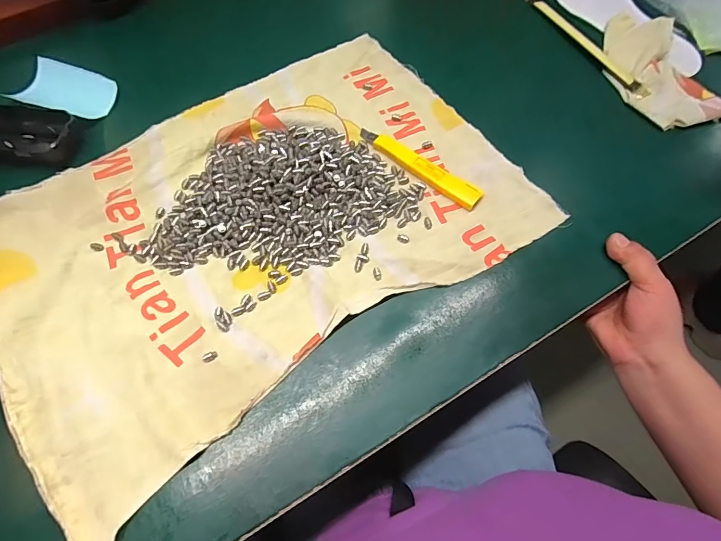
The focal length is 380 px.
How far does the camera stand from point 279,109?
40.3 cm

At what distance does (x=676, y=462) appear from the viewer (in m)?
0.309

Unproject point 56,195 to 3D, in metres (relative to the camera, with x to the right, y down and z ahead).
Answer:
(-0.280, -0.069, 0.352)

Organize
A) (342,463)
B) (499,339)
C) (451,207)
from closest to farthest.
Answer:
(342,463) → (499,339) → (451,207)

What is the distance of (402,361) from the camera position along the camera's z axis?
290 millimetres

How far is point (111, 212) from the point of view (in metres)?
0.340

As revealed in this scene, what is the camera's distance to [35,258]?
12.47 inches

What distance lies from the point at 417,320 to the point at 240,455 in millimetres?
160

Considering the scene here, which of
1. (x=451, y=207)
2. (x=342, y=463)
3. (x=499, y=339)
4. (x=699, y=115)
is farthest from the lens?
(x=699, y=115)

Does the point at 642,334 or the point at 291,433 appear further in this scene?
the point at 642,334

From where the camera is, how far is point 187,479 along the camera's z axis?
0.257 m

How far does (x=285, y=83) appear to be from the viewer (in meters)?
0.415

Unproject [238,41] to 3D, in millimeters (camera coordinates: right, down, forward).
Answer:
(-212, -396, 662)

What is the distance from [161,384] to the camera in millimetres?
280

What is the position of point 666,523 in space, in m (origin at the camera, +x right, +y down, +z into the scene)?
(0.166, 0.138, 0.208)

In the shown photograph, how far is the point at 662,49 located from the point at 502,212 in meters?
0.290

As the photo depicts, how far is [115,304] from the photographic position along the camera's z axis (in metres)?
0.307

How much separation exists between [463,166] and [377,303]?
16.7 cm

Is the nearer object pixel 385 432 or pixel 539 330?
pixel 385 432

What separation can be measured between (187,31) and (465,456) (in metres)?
0.747

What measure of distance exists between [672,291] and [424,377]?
0.210 meters

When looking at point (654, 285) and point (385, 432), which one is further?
point (654, 285)

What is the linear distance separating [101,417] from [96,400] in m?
0.013
